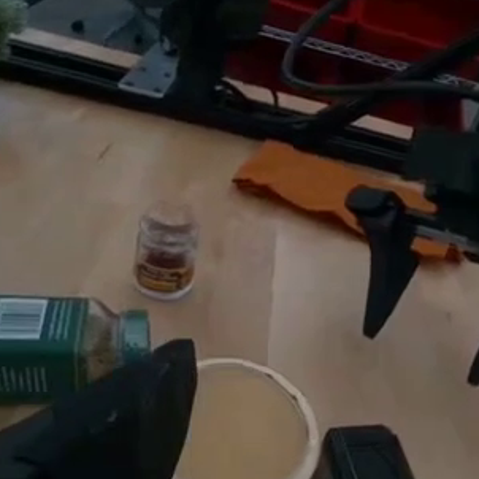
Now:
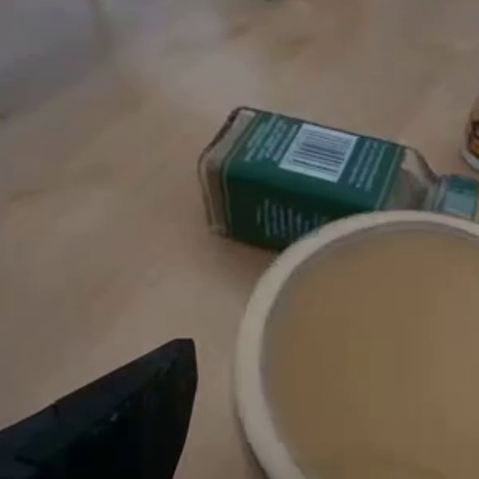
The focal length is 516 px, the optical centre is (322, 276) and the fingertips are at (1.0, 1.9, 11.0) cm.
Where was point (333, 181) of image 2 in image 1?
[36, 338]
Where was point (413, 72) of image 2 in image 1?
[82, 228]
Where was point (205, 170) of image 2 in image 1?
out of view
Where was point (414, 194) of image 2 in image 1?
[102, 330]
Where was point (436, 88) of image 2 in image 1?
[104, 237]
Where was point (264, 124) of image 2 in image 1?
out of view
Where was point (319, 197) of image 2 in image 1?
[27, 354]
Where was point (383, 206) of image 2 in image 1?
[80, 347]
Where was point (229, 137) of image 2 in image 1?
out of view
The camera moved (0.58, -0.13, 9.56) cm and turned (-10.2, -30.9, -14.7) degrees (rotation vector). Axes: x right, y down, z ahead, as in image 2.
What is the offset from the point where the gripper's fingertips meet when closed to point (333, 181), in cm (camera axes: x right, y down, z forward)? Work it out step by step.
Same point in image 1: (36, 338)
Lens distortion: small
Corrected for the turn = (36, 338) rotated by (10.2, 30.9, 14.7) degrees = (343, 211)
Disparity in y = 211 − 181 = 30 px
Pixels from centre = 211 − 276 = -65 px
Depth = (focal length × move down − pixels from centre × move ahead) ÷ disparity = (516 × (-0.13) − (-65) × 9.56) ÷ 30 = (-67.08 − (-621.4)) ÷ 30 = 554.32 ÷ 30 = 18.5 cm
Right of the camera = (x − centre x) × depth ÷ focal length = (333 − 322) × 18.5 ÷ 516 = 0.4 cm
Down from the camera = (y − centre y) × depth ÷ focal length = (181 − 276) × 18.5 ÷ 516 = -3.4 cm
From the fingertips = (right, down, depth) − fingertips = (0.4, -3.4, 18.5) − (1.0, 1.9, 11.0) = (-0.6, -5.3, 7.5) cm
Would closing now pinch that exact spot? no
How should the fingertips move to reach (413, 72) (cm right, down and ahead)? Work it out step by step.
Same point in image 1: (82, 228)
Lens distortion: small
Corrected for the turn = (82, 228) rotated by (10.2, 30.9, 14.7) degrees = (401, 117)
Disparity in y = 117 − 72 = 45 px
Pixels from centre = 117 − 276 = -159 px
Depth = (focal length × move down − pixels from centre × move ahead) ÷ disparity = (516 × (-0.13) − (-159) × 9.56) ÷ 45 = (-67.08 − (-1520.04)) ÷ 45 = 1452.96 ÷ 45 = 32.3 cm
Right of the camera = (x − centre x) × depth ÷ focal length = (413 − 322) × 32.3 ÷ 516 = 5.7 cm
Down from the camera = (y − centre y) × depth ÷ focal length = (72 − 276) × 32.3 ÷ 516 = -12.8 cm
From the fingertips = (right, down, depth) − fingertips = (5.7, -12.8, 32.3) − (1.0, 1.9, 11.0) = (4.7, -14.7, 21.3) cm
Would closing now pinch that exact spot? no
